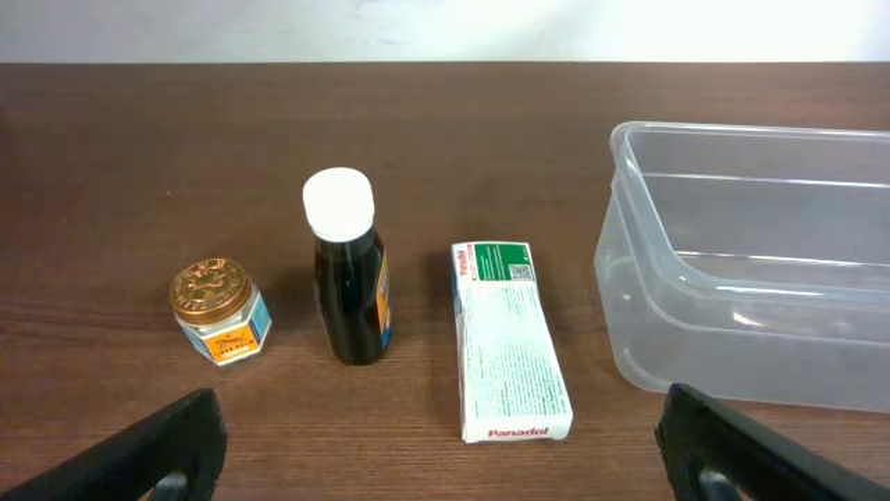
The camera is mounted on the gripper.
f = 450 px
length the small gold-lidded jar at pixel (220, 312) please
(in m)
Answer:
0.058
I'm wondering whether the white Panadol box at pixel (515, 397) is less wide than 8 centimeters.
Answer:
yes
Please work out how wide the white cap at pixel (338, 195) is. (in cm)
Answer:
2.9
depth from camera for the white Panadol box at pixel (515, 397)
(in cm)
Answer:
21.9
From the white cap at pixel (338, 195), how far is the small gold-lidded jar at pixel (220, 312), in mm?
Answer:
94
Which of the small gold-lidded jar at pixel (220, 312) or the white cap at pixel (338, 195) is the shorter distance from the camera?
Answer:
white cap
